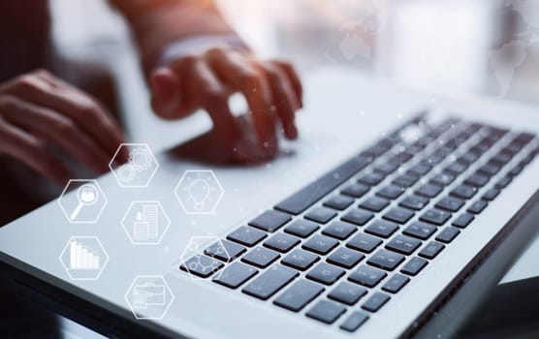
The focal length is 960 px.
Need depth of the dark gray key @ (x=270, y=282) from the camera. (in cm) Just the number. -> 44.7
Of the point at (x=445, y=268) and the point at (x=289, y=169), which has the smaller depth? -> point at (x=445, y=268)
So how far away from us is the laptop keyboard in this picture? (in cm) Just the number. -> 49.7
